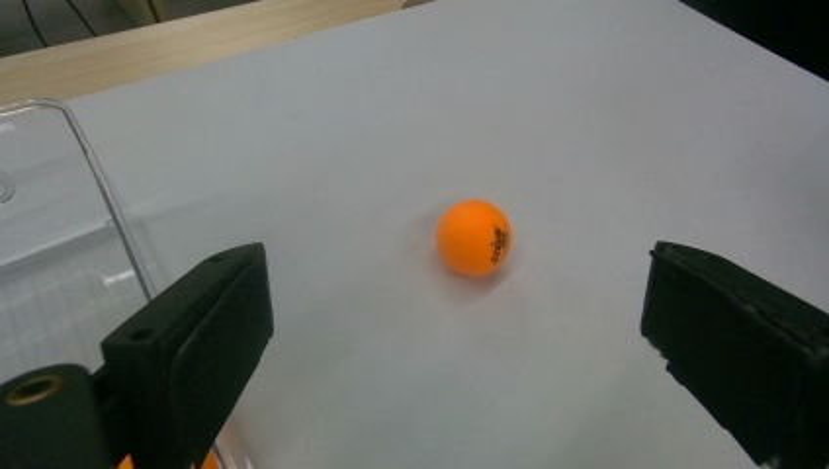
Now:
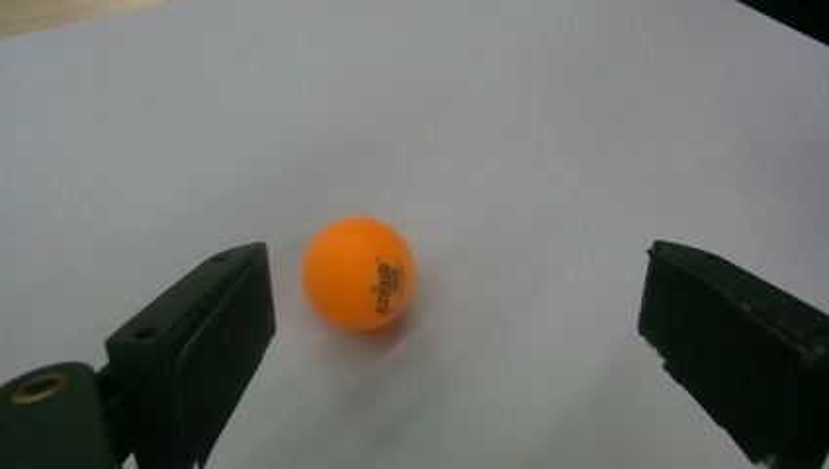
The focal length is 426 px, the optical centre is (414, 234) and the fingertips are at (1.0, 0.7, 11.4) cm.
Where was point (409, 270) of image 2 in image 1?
[510, 236]
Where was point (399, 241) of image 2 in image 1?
[504, 215]
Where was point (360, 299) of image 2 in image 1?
[482, 251]
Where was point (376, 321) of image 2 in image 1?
[487, 267]
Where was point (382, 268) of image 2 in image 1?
[497, 231]
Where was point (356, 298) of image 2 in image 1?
[479, 249]
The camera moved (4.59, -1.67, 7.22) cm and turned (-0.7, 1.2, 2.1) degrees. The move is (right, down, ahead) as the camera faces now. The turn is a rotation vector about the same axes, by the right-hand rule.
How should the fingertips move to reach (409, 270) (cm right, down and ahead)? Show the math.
Match in image 1: (510, 236)
Lens distortion: small
Corrected for the turn = (510, 236) rotated by (0.7, -1.2, -2.1) degrees = (501, 227)
Shift in x = 501 - 409 = 92 px
Pixels from centre = 501 - 414 = 87 px
Depth = (focal length * move right - pixels from centre * move ahead) / shift = (426 * 4.59 - 87 * 7.22) / 92 = (1955.34 - 628.14) / 92 = 1327.2 / 92 = 14.4 cm
Right of the camera = (x - centre x) * depth / focal length = (409 - 414) * 14.4 / 426 = -0.2 cm
Down from the camera = (y - centre y) * depth / focal length = (270 - 234) * 14.4 / 426 = 1.2 cm
From the fingertips = (right, down, depth) - fingertips = (-0.2, 1.2, 14.4) - (1.0, 0.7, 11.4) = (-1.2, 0.5, 3.0) cm
Between the fingers? no
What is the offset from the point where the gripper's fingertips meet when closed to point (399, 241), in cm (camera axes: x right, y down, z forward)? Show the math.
Match in image 1: (504, 215)
Lens distortion: small
Corrected for the turn = (504, 215) rotated by (0.7, -1.2, -2.1) degrees = (494, 207)
Shift in x = 494 - 399 = 95 px
Pixels from centre = 494 - 414 = 80 px
Depth = (focal length * move right - pixels from centre * move ahead) / shift = (426 * 4.59 - 80 * 7.22) / 95 = (1955.34 - 577.6) / 95 = 1377.74 / 95 = 14.5 cm
Right of the camera = (x - centre x) * depth / focal length = (399 - 414) * 14.5 / 426 = -0.5 cm
Down from the camera = (y - centre y) * depth / focal length = (241 - 234) * 14.5 / 426 = 0.2 cm
From the fingertips = (right, down, depth) - fingertips = (-0.5, 0.2, 14.5) - (1.0, 0.7, 11.4) = (-1.5, -0.5, 3.1) cm
Between the fingers? no
